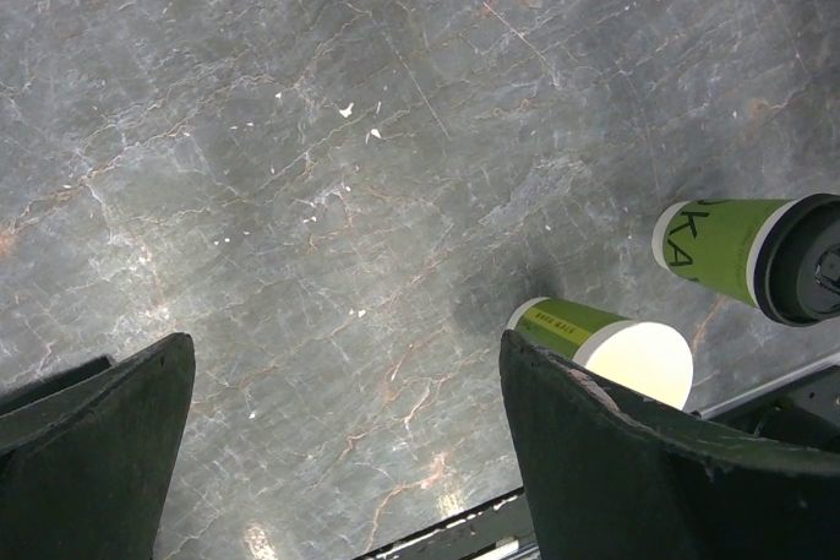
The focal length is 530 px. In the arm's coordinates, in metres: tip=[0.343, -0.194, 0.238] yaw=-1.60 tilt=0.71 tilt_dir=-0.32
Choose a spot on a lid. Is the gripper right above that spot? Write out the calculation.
Lid: pixel (813, 268)
Going straight down, the gripper lands at: (268, 239)
Offset right in the image: about 0.330 m
Offset up in the image: about -0.017 m
Image right, in the arm's axes = (cos(yaw), sin(yaw)) = (cos(-1.60), sin(-1.60)) = (-0.029, -1.000)
Image up, in the arm's axes = (-sin(yaw), cos(yaw)) = (1.000, -0.029)
Move = offset right * image right + offset up * image up = 0.330 * (-0.029, -1.000) + (-0.017) * (1.000, -0.029) = (-0.027, -0.330) m
Goal = tip + move = (0.343, -0.194) + (-0.027, -0.330) = (0.316, -0.524) m
Distance to move = sqrt((-0.027)^2 + (-0.330)^2) = 0.331 m
Lined up (within 0.02 m)? 0.331 >= 0.02, so no
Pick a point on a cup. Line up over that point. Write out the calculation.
Cup: pixel (636, 353)
Going straight down, the gripper lands at: (268, 239)
Offset right in the image: about 0.213 m
Offset up in the image: about -0.067 m
Image right, in the arm's axes = (cos(yaw), sin(yaw)) = (cos(-1.60), sin(-1.60)) = (-0.029, -1.000)
Image up, in the arm's axes = (-sin(yaw), cos(yaw)) = (1.000, -0.029)
Move = offset right * image right + offset up * image up = 0.213 * (-0.029, -1.000) + (-0.067) * (1.000, -0.029) = (-0.073, -0.211) m
Goal = tip + move = (0.343, -0.194) + (-0.073, -0.211) = (0.270, -0.405) m
Distance to move = sqrt((-0.073)^2 + (-0.211)^2) = 0.223 m
Lined up before the move (within 0.02 m)? 0.223 >= 0.02, so no
